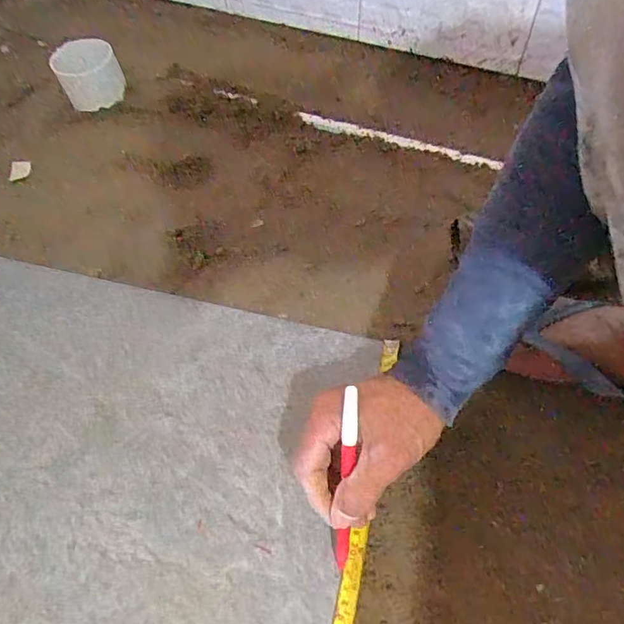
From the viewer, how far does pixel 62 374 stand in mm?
490

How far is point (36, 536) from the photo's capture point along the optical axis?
39.7 cm

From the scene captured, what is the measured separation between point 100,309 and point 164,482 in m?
0.212

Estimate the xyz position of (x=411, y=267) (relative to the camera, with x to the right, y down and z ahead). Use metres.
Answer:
(0.115, -0.052, 0.582)

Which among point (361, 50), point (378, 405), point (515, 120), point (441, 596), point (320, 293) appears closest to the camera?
point (378, 405)

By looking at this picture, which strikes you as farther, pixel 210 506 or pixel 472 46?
pixel 472 46

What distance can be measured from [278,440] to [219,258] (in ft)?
0.833

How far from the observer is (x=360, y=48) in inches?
31.84

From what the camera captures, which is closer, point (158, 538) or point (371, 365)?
point (158, 538)

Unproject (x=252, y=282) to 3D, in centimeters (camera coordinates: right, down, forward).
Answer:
(-6.9, -3.4, 58.5)

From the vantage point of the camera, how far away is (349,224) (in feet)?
2.085

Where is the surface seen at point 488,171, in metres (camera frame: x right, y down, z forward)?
(0.223, -0.178, 0.641)

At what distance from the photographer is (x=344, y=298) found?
55.4 cm

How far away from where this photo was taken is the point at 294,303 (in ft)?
1.808

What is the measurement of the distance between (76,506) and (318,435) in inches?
8.65

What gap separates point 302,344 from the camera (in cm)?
50.6

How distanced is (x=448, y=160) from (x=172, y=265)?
0.378 m

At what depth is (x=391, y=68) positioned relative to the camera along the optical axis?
0.804m

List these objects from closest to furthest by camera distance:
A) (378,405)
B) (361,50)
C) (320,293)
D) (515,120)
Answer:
(378,405) → (320,293) → (515,120) → (361,50)

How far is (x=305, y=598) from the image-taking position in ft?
1.205

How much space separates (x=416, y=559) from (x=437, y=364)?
0.167 metres

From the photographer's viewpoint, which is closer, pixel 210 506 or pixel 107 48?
pixel 210 506

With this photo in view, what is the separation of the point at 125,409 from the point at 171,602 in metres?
0.173
